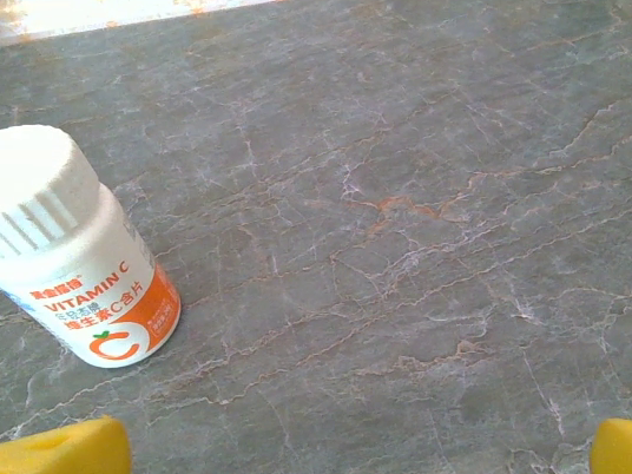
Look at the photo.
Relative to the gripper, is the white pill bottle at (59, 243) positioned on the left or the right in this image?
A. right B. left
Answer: B
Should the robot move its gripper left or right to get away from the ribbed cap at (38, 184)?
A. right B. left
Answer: A
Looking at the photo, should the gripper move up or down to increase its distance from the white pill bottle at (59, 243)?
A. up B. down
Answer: B
